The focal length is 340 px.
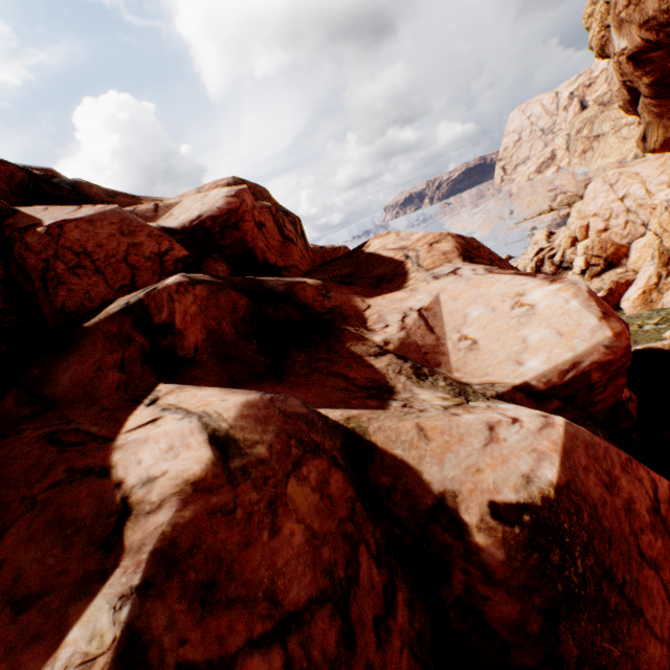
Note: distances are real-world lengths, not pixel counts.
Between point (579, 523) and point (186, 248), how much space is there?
53.0 feet

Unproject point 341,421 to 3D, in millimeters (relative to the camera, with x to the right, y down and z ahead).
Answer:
(147, 1866, 7238)

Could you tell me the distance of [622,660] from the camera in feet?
17.0

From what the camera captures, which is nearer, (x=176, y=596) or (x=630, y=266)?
(x=176, y=596)

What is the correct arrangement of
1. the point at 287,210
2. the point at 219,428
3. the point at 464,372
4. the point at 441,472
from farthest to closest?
the point at 287,210 > the point at 464,372 > the point at 441,472 > the point at 219,428

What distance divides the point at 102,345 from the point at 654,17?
31.3 meters

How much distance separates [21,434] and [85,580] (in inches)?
179

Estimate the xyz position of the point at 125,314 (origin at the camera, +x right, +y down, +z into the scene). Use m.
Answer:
(-5.46, -0.53, 8.72)

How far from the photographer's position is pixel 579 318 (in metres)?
9.75

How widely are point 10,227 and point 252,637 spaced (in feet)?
50.7

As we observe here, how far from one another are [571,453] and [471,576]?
2.86 m

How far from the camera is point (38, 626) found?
334 centimetres

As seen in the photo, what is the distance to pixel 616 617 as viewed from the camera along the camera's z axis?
529cm

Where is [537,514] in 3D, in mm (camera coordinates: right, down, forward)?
(3238, 2870, 5355)

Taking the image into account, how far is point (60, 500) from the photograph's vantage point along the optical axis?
182 inches

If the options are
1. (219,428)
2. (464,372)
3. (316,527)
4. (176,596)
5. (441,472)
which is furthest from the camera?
(464,372)

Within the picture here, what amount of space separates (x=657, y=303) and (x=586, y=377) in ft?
88.3

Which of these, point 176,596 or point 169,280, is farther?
point 169,280

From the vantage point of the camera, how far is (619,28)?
2033 cm

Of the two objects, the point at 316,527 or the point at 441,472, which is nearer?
the point at 316,527

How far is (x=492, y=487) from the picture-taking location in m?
5.95

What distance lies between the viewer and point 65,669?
298cm

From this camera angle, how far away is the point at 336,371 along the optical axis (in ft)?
31.9
